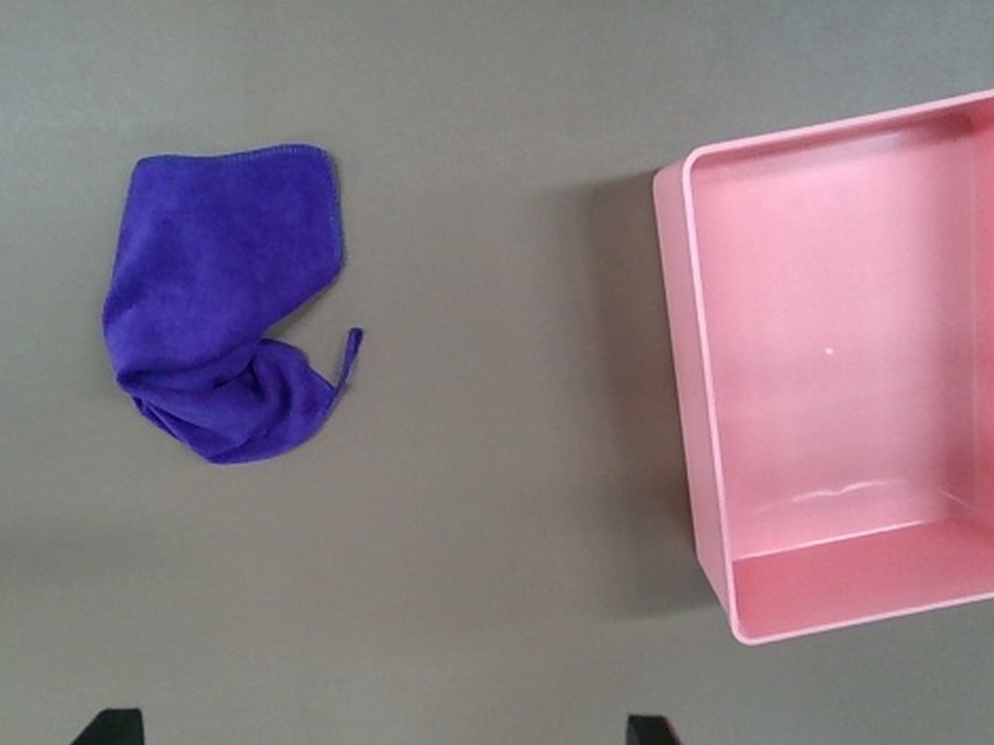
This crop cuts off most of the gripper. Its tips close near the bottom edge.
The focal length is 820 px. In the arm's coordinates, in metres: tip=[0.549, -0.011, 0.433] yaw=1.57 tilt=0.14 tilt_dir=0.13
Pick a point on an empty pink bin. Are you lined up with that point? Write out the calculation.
Empty pink bin: pixel (694, 430)
Where the gripper would land: (414, 363)
Gap right in the image ≈ 0.192 m
Gap up in the image ≈ -0.043 m
Image right, in the arm's axes = (cos(yaw), sin(yaw)) = (cos(1.57), sin(1.57)) = (0.001, 1.000)
Image up, in the arm's axes = (-sin(yaw), cos(yaw)) = (-1.000, 0.001)
Move = gap right × image right + gap up × image up = 0.192 × (0.001, 1.000) + (-0.043) × (-1.000, 0.001) = (0.043, 0.192) m
Target = tip + move = (0.549, -0.011) + (0.043, 0.192) = (0.592, 0.181) m
Distance to move = √(0.043² + 0.192²) = 0.197 m
Lined up (within 0.02 m)? 0.197 ≥ 0.02, so no
